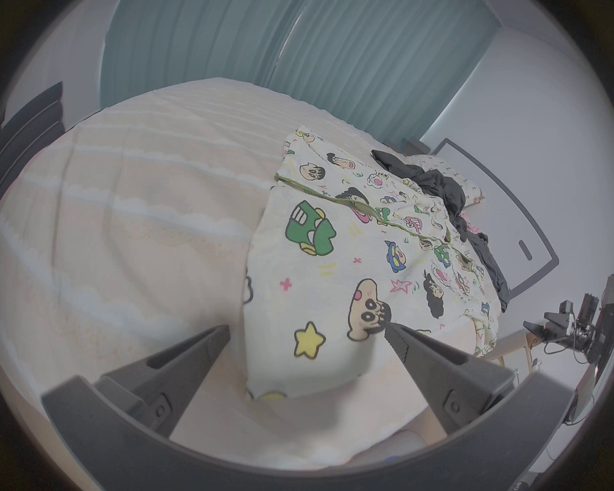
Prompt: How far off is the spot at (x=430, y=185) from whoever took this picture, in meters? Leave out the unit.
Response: 0.507

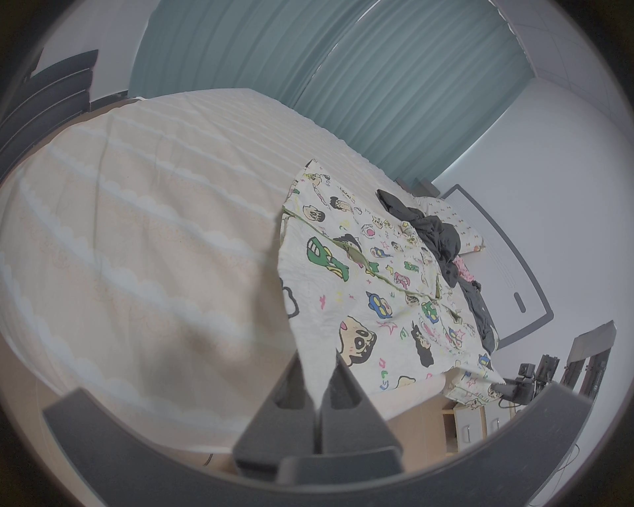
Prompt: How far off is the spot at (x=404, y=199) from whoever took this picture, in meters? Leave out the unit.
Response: 1.032

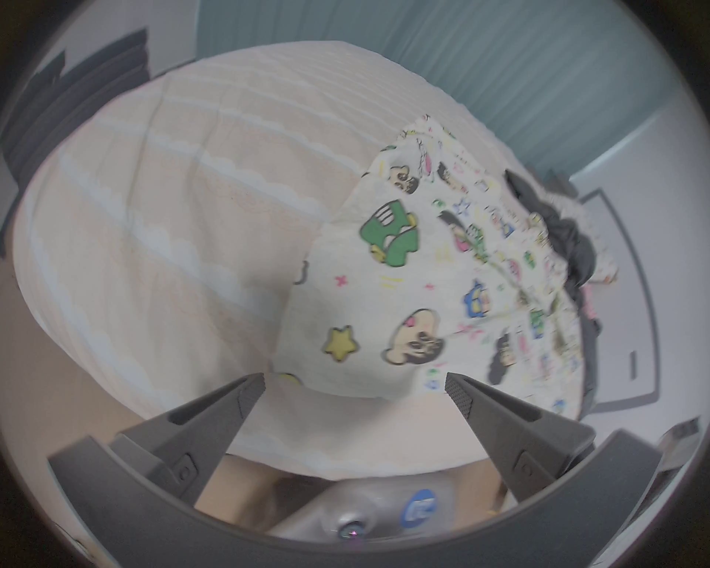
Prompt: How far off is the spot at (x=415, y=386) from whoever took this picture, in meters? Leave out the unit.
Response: 0.122

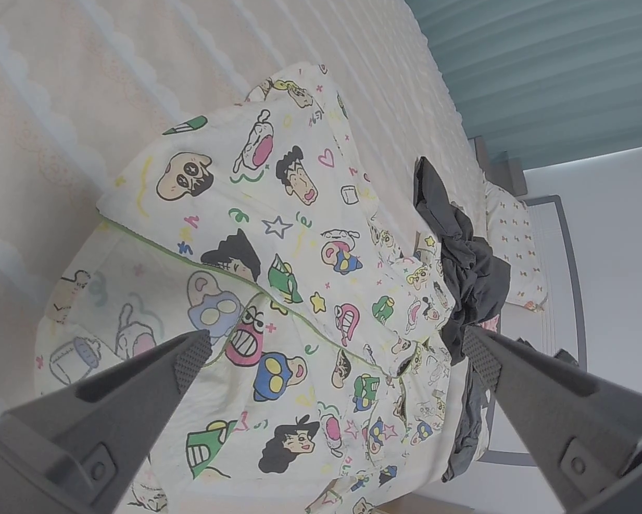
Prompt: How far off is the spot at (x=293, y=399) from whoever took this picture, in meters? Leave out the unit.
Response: 0.233

